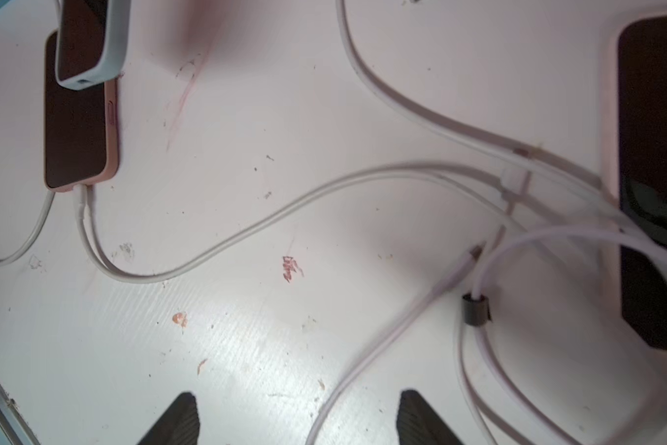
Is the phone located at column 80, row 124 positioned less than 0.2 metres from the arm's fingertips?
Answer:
no
